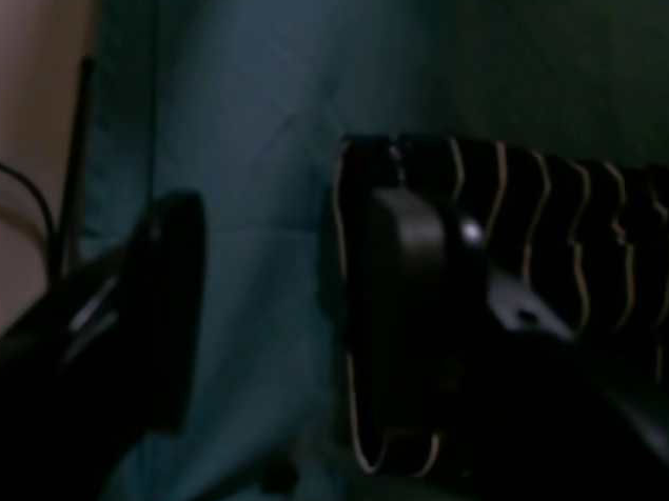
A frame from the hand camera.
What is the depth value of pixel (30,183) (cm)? 21
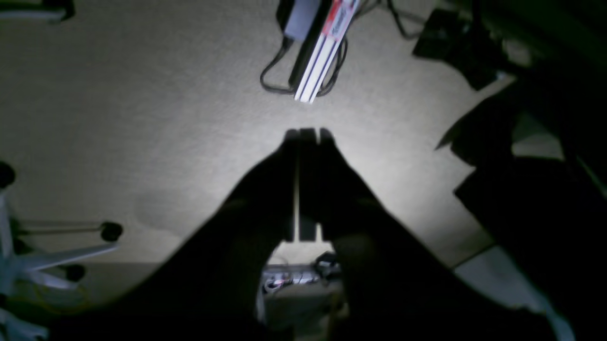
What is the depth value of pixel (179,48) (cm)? 27
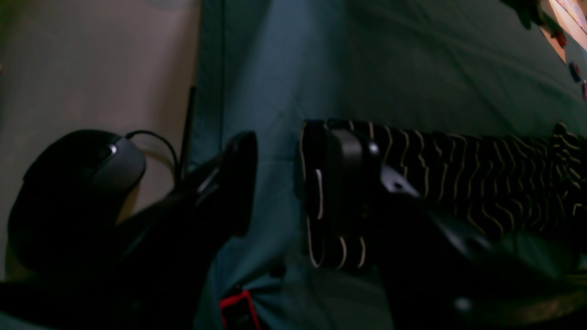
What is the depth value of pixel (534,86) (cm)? 49
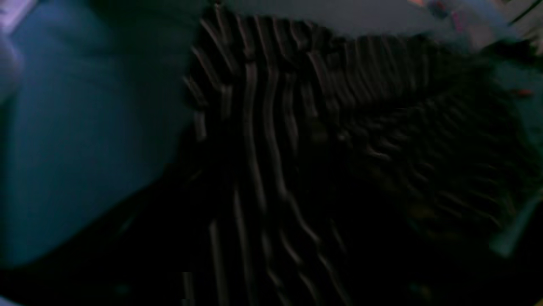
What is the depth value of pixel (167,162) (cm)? 21
